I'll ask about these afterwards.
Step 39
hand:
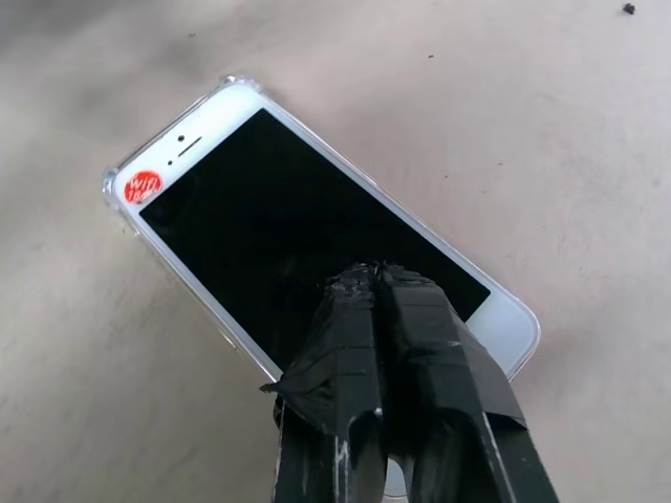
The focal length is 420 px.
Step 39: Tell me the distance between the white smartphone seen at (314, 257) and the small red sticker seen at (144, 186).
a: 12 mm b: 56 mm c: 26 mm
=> b
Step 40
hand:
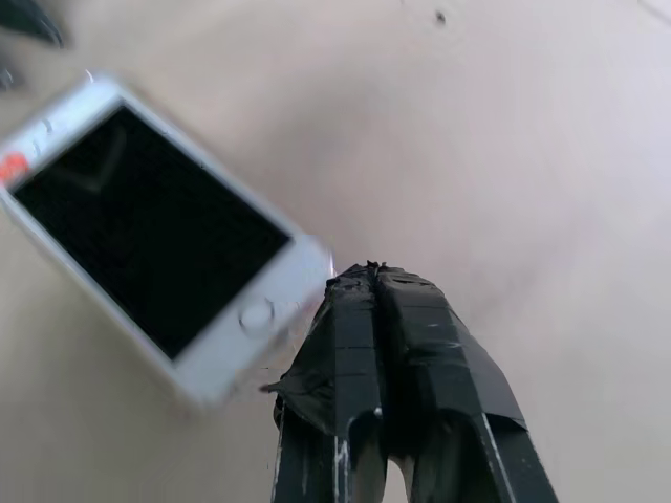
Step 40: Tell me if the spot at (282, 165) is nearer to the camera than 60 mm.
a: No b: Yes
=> a
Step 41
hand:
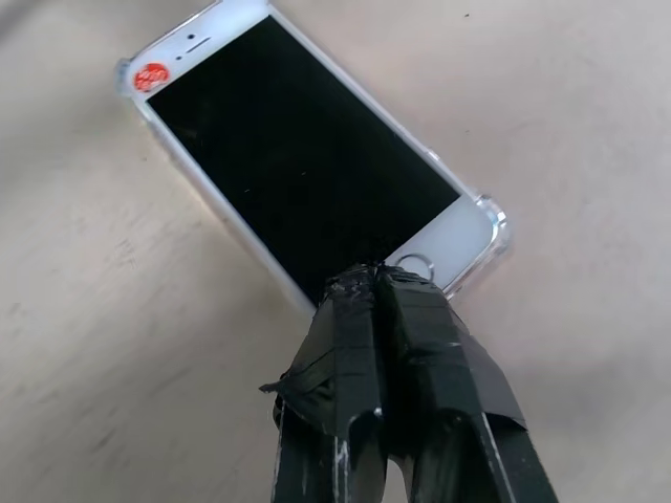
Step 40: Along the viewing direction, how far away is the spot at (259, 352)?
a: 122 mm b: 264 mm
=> a
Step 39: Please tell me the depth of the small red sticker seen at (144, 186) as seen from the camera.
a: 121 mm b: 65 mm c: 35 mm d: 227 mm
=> a
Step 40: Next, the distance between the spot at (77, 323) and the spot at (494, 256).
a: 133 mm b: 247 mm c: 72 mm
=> a
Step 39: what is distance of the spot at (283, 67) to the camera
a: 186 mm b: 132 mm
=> b
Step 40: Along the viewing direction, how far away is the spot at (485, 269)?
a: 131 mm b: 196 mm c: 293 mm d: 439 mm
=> a
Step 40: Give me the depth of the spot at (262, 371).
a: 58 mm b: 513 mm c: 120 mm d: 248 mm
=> c
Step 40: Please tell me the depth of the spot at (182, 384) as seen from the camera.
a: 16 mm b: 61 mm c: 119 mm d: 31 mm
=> c
